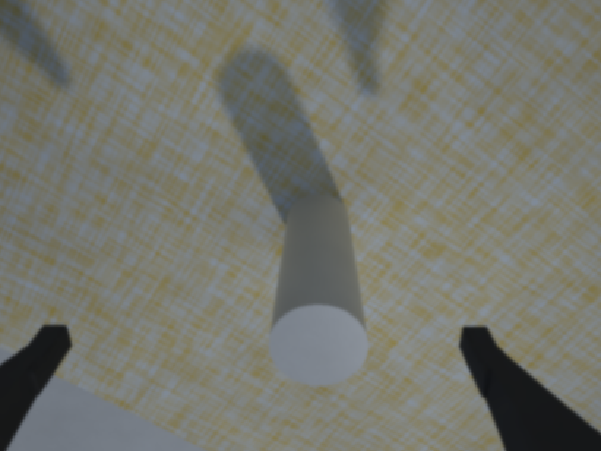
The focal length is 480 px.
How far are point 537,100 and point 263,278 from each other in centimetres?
13.2

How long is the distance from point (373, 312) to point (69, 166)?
0.484 feet

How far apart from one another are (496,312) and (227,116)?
148 mm

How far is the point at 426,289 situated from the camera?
216 mm

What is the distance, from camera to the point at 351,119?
18.6cm

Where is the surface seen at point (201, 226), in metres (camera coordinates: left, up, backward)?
(0.043, 0.000, -0.207)

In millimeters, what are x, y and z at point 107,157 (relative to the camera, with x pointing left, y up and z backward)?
(79, 28, -196)

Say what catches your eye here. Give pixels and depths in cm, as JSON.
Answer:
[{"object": "cylinder", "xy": [318, 296], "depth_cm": 12.6}]

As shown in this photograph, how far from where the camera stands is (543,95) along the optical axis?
180mm

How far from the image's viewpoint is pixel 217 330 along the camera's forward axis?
229mm

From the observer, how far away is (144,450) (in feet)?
0.88

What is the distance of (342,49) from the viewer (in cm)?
17.6

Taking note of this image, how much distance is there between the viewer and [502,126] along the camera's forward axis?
18.6 cm

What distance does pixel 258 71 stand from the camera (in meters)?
0.18
